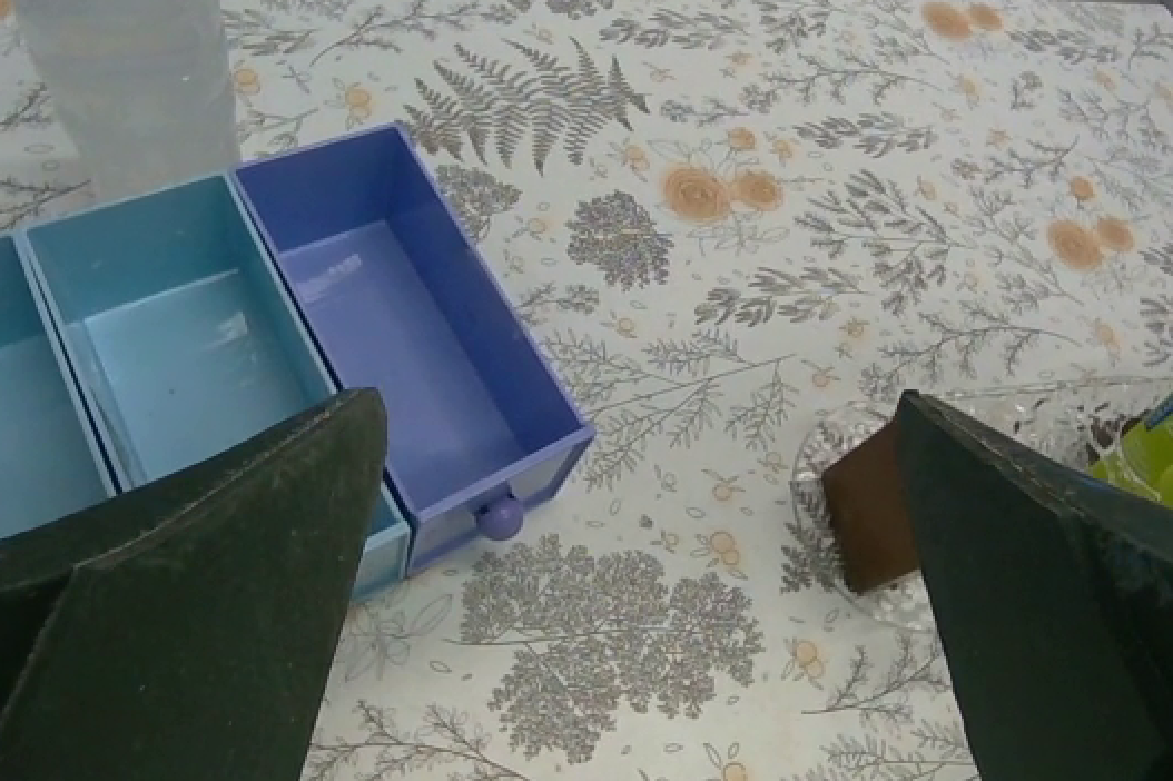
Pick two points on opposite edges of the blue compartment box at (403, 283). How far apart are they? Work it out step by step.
True size ≈ 18.2 cm
Edge pixels: (340, 140), (514, 530)
Apparent size = √((514 - 340)² + (530 - 140)²) = 427 px
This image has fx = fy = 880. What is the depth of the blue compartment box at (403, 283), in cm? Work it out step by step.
Distance = focal length · true size / apparent size = 880 · 18.2 / 427 = 37.5 cm
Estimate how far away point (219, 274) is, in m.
0.397
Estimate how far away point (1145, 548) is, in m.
0.081
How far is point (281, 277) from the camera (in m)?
0.335
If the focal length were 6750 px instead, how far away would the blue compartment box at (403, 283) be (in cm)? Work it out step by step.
Distance = focal length · true size / apparent size = 6750 · 18.2 / 427 = 287.7 cm
